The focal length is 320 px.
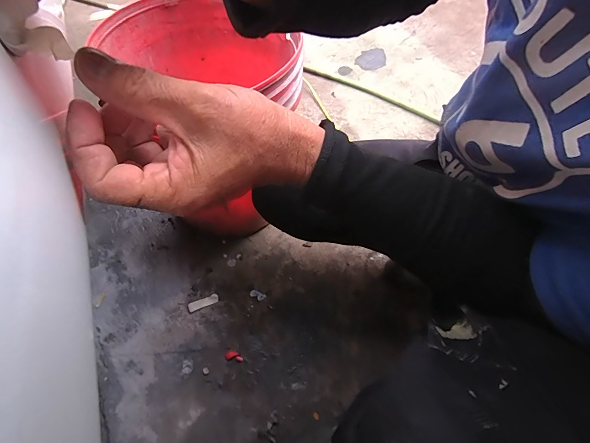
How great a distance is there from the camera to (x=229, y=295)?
0.633m

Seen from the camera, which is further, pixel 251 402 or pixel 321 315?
pixel 321 315

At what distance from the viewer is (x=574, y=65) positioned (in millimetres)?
150

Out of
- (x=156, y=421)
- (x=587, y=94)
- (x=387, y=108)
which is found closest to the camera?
(x=587, y=94)

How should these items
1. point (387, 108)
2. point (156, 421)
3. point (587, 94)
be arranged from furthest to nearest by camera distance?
point (387, 108) → point (156, 421) → point (587, 94)

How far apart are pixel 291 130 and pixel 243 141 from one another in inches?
1.26

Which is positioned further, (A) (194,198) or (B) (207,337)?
(B) (207,337)

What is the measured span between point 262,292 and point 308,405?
0.213 metres

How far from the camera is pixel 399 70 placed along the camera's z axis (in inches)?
40.21

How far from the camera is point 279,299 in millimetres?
635

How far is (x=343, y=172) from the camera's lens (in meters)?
0.190

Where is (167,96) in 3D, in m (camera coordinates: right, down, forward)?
(-0.062, -0.061, 0.152)

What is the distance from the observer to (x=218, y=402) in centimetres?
54.3

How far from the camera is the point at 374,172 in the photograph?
0.201m

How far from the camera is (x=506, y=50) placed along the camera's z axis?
176 millimetres

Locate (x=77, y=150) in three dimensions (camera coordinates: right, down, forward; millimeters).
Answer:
(-105, -35, 149)

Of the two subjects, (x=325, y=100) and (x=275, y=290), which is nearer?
(x=275, y=290)

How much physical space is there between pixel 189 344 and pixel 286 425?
0.717 feet

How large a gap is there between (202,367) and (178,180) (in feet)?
1.667

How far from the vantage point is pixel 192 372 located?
0.564 metres

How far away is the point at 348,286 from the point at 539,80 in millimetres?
521

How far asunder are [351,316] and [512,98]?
19.67 inches

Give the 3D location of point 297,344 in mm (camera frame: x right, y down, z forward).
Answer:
(3, 225, 592)
